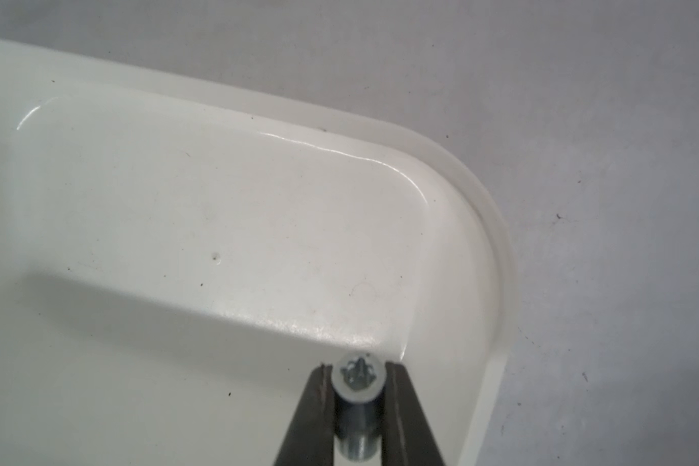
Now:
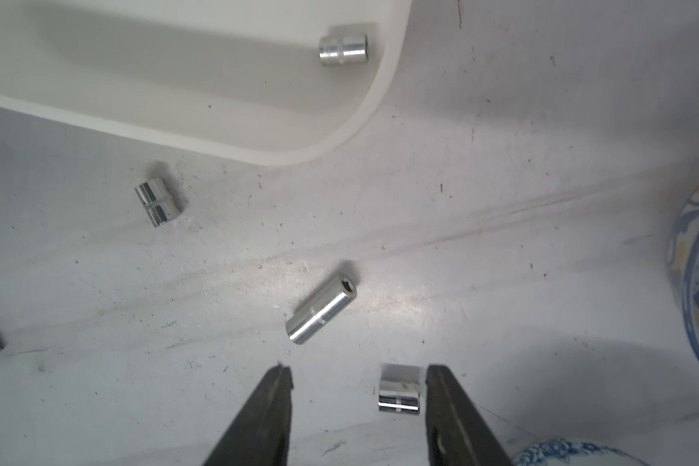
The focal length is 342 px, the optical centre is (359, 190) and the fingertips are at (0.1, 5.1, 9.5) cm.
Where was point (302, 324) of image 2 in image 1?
out of view
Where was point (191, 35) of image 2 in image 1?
[209, 318]
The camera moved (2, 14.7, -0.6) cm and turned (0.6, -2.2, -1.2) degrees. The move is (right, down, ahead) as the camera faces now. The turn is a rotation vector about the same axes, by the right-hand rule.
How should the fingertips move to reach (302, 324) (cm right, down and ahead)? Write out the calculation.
Match in image 1: out of view, so can't triangulate
Estimated depth ≈ 20.8 cm
Right of the camera ≈ -3.5 cm
Down from the camera ≈ 7.6 cm
Offset = (right, down, depth) − fingertips = (-3.5, 7.6, 20.8) − (0.1, 5.1, 9.5) = (-3.6, 2.5, 11.3) cm
Is that point where the fingertips would close? no
